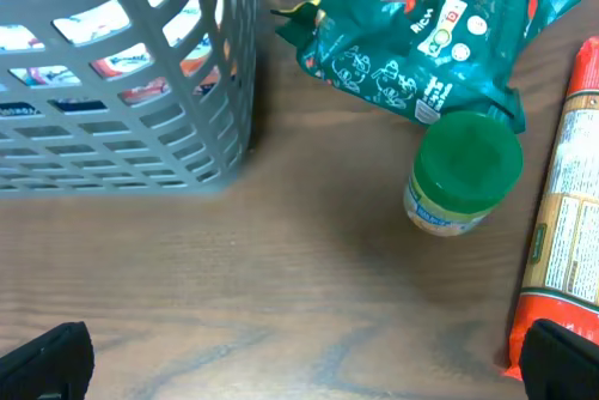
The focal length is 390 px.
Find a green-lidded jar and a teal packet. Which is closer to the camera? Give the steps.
Green-lidded jar: at (469, 163), depth ≈ 24.9 cm
Teal packet: at (417, 54), depth ≈ 29.2 cm
Compare the depths: 24.9 < 29.2
Closer: green-lidded jar
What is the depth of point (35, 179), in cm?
28.6
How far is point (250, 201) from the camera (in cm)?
34.1
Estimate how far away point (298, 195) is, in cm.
34.0
